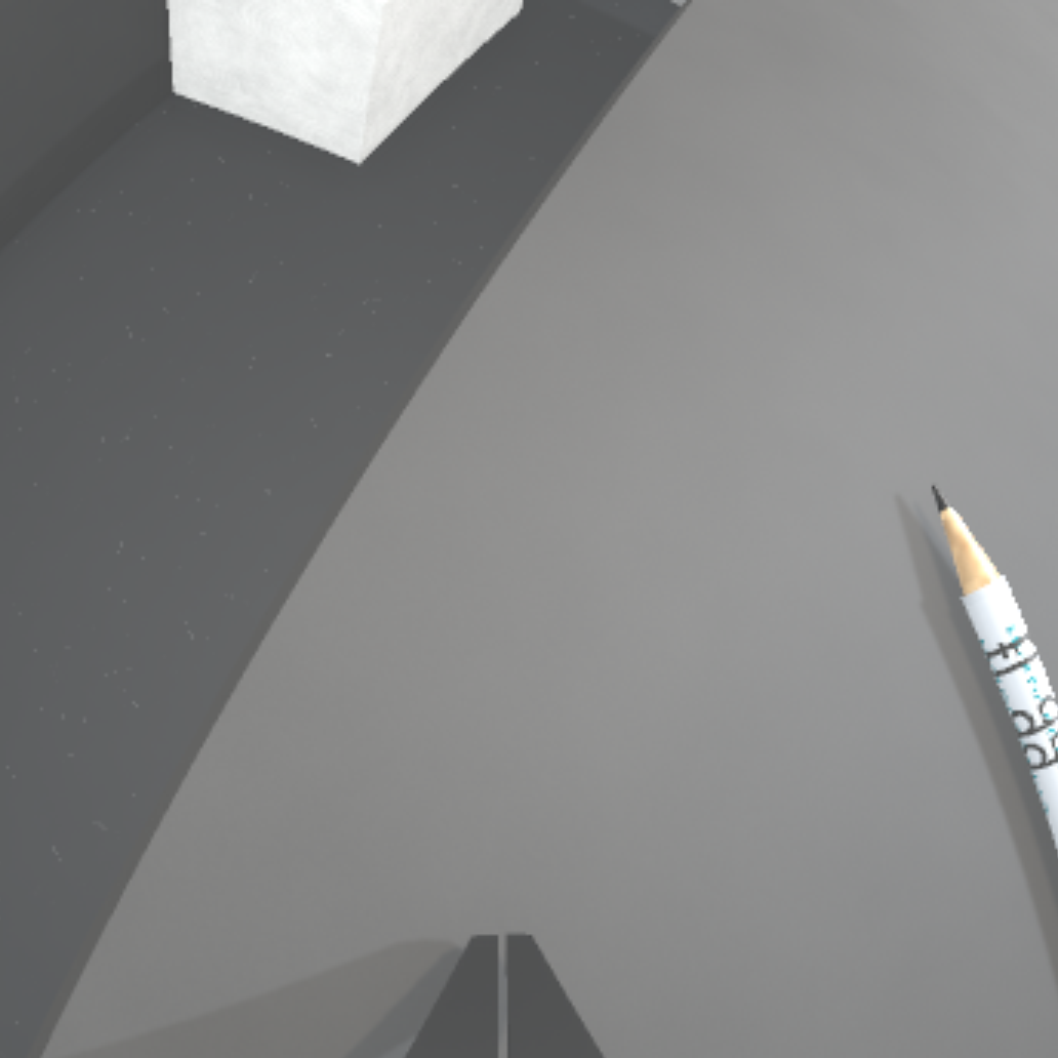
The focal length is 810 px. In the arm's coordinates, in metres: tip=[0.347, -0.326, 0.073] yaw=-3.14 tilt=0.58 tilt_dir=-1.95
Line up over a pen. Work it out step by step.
Pen: at (1056, 795)
Spot straight below the gripper: (495, 951)
Error right in the image ~ 0.099 m
Error up in the image ~ 0.014 m
Image right, in the arm's axes = (cos(yaw), sin(yaw)) = (cos(-3.14), sin(-3.14)) = (-1.000, -0.002)
Image up, in the arm's axes = (-sin(yaw), cos(yaw)) = (0.002, -1.000)
Move = error right * image right + error up * image up = 0.099 * (-1.000, -0.002) + 0.014 * (0.002, -1.000) = (-0.099, -0.014) m
New position = tip + move = (0.347, -0.326) + (-0.099, -0.014) = (0.248, -0.340) m
Length of the move = sqrt((-0.099)**2 + (-0.014)**2) = 0.100 m
Lined up before the move (within 0.02 m)? 0.100 >= 0.02, so no
